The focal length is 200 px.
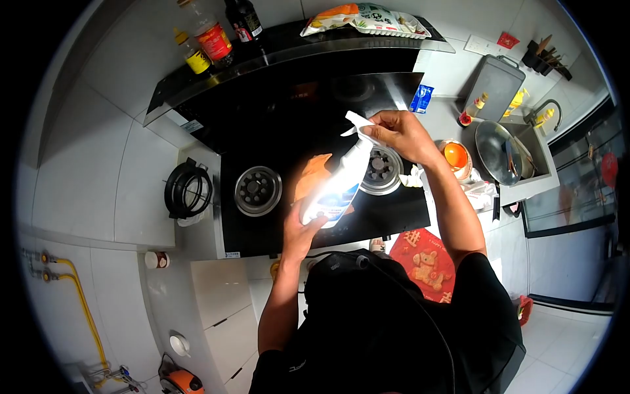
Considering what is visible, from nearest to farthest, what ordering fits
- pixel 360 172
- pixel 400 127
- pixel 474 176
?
pixel 400 127 → pixel 360 172 → pixel 474 176

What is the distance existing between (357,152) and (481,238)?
324 millimetres

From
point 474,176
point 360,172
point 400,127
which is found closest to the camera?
point 400,127

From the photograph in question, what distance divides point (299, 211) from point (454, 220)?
0.33 meters

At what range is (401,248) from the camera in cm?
147.9

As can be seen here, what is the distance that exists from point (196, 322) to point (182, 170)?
0.81m

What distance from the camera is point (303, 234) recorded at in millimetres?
434

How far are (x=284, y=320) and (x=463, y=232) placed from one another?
0.42 meters

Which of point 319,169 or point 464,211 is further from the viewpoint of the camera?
point 319,169

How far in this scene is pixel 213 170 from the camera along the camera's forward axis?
85.6 cm

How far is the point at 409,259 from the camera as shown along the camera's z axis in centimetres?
144.0

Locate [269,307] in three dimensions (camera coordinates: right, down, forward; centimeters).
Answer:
(-12.6, 23.8, 40.7)

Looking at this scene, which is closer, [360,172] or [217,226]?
[360,172]

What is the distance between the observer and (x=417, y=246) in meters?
1.45

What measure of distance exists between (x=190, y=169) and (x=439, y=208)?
36.76 inches

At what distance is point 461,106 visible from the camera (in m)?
0.81

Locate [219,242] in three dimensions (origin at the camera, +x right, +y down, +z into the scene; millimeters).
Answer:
(-461, 168, 790)

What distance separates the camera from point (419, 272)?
1.42m

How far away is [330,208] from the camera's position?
42.9cm

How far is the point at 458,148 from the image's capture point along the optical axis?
2.189ft

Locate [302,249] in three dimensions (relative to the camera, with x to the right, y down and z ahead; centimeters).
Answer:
(-4.7, 9.9, 43.1)

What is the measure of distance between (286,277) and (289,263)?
0.03 m
